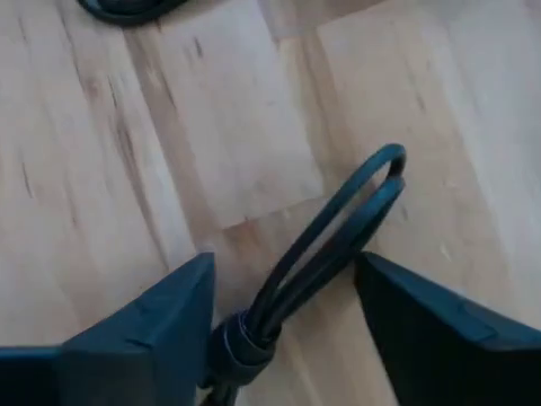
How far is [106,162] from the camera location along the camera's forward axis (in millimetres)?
113

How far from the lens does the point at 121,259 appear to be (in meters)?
0.113

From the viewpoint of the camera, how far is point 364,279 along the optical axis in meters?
0.100

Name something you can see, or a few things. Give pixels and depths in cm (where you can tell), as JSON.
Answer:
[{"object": "thin black bundled cable", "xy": [324, 254]}, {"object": "pale wooden worktop", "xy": [24, 169], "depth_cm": 11.4}]

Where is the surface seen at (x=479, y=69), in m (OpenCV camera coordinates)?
(0.062, -0.040, 0.110)

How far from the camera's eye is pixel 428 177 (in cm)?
11.0

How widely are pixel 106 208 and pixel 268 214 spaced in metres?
0.051

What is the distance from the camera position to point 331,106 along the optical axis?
0.111 m

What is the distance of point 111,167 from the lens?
0.371 ft

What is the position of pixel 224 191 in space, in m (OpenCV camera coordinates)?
(-0.014, -0.004, 0.112)

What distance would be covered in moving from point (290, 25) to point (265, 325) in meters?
0.088

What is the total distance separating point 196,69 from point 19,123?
60mm

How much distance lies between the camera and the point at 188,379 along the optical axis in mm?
78

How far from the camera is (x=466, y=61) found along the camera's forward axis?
4.32 inches

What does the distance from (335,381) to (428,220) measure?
0.056 meters
